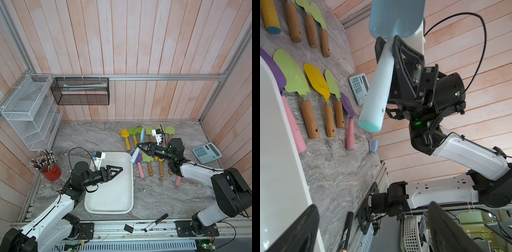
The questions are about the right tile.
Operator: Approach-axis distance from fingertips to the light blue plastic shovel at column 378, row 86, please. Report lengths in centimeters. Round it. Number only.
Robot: 9
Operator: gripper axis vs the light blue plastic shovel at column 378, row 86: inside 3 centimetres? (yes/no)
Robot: no
